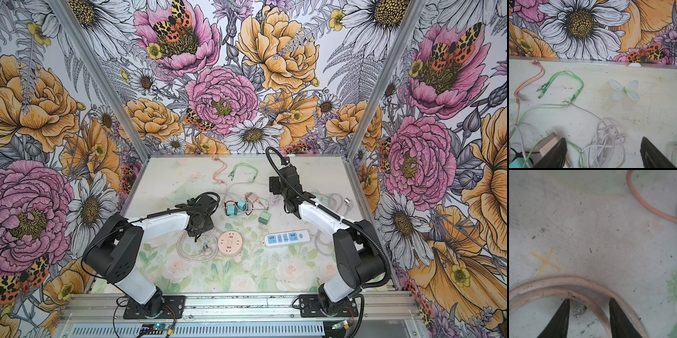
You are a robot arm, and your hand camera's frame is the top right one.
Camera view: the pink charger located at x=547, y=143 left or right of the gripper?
The pink charger located at x=547, y=143 is positioned to the gripper's left.
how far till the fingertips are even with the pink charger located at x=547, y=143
Measured along the approach axis, the fingertips are short of the pink charger located at x=547, y=143 by 8.3 cm.
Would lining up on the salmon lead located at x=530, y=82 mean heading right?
No
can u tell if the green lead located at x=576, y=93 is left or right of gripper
Compared with the jaws, the green lead located at x=576, y=93 is off to the left.
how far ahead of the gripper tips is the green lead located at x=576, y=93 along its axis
The axial distance from the jaws to the green lead located at x=576, y=93 is 21.2 cm.
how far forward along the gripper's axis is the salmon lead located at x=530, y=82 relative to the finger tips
The approach depth from the fingertips to the salmon lead located at x=530, y=82 is about 26.9 cm.
